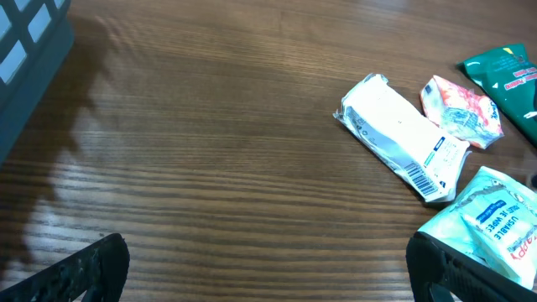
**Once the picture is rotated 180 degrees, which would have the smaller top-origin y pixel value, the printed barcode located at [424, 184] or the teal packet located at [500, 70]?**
the printed barcode

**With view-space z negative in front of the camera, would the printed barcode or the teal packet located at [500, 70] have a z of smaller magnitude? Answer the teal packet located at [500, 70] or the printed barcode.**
the printed barcode

